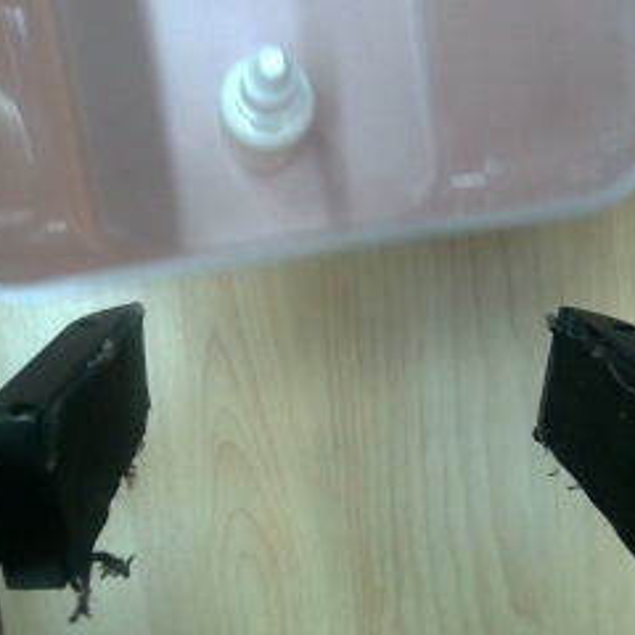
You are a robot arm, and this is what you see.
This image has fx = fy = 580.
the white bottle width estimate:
40 millimeters
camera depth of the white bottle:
227 millimeters
